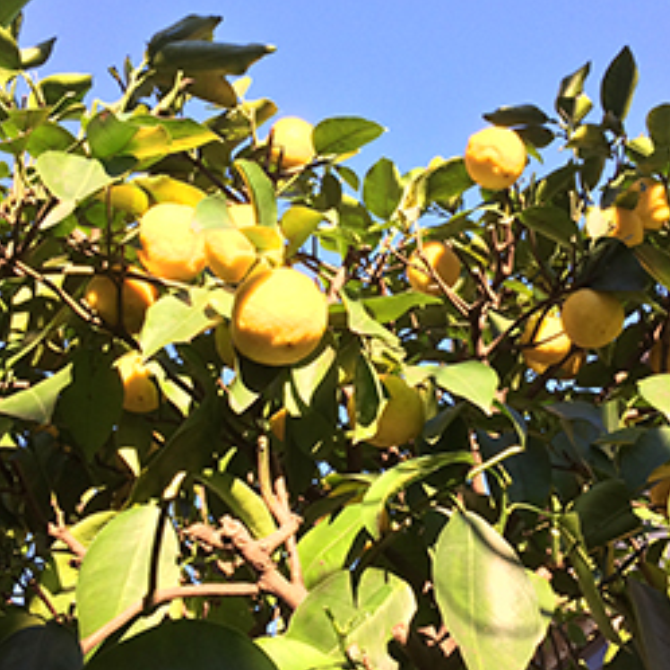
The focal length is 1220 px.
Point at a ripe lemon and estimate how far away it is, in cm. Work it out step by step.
Pixel: (278, 316)
Opposite edges: (243, 353), (313, 281)
Size in the image = √((313 − 243)² + (353 − 281)²) = 100 px
Physical size ≈ 6.3 cm
Depth = focal length × physical size / size in the image = 1220 × 6.3 / 100 = 76.9 cm
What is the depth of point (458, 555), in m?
0.756
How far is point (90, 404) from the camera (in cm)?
91.5
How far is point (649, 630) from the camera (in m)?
0.820
